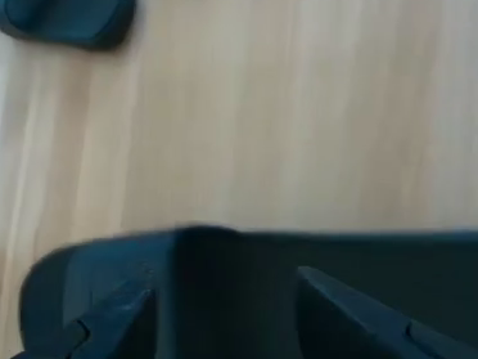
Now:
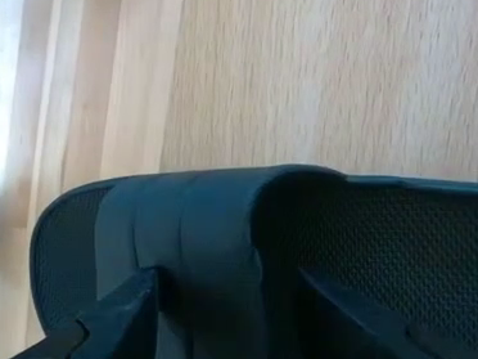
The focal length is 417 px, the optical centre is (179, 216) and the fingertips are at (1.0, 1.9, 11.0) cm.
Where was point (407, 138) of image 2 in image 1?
[298, 199]
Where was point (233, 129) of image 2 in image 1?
[175, 198]
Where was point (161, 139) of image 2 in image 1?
[121, 208]
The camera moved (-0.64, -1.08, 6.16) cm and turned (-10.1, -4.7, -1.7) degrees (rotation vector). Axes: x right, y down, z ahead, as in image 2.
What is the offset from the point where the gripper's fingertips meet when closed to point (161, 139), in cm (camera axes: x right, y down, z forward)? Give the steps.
In image 1: (121, 208)
Lens distortion: small
With the camera's turn undone = (121, 208) rotated by (10.1, 4.7, 1.7) degrees = (156, 133)
Parallax in y = 133 − 139 = -6 px, too small to triangulate
Estimated depth ≈ 34.7 cm
Right of the camera = (x − centre x) × depth ÷ focal length = (161 − 179) × 34.7 ÷ 417 = -1.5 cm
Down from the camera = (y − centre y) × depth ÷ focal length = (139 − 216) × 34.7 ÷ 417 = -6.4 cm
Offset = (right, down, depth) − fingertips = (-1.5, -6.4, 34.7) − (1.0, 1.9, 11.0) = (-2.5, -8.3, 23.7) cm
Between the fingers? no
